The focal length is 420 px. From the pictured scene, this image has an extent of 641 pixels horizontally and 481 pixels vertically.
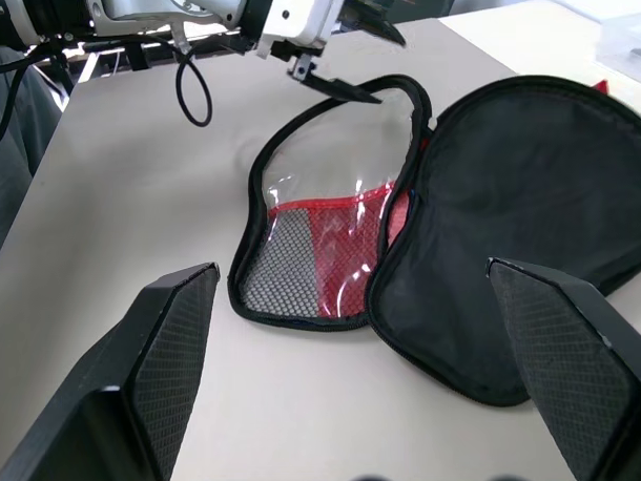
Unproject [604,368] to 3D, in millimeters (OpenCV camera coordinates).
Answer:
(45, 20, 66)

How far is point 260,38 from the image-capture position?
288 millimetres

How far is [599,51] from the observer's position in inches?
20.87

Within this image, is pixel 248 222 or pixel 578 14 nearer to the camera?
pixel 248 222

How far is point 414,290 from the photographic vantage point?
0.881 feet

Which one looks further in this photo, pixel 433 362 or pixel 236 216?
pixel 236 216

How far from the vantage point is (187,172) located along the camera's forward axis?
15.67 inches

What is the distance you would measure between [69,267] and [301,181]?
203 mm

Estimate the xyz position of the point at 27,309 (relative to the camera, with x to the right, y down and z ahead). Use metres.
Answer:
(-0.216, 0.051, 0.297)

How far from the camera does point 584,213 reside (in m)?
0.286

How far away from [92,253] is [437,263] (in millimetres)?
270

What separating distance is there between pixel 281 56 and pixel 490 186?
0.596 ft

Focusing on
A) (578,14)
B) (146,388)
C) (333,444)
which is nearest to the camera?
(146,388)

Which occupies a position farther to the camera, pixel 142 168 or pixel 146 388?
pixel 142 168

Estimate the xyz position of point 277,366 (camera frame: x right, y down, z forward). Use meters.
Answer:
(-0.026, 0.075, 0.247)

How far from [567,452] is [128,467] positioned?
7.6 cm

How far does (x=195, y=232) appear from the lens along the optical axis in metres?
0.339

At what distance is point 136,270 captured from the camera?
0.315 m

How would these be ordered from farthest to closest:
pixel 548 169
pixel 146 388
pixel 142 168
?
1. pixel 142 168
2. pixel 548 169
3. pixel 146 388

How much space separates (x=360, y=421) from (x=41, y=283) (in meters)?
0.265

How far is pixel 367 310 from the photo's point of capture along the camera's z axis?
0.871 ft

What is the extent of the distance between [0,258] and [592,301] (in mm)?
414

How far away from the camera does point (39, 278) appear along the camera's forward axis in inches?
12.51
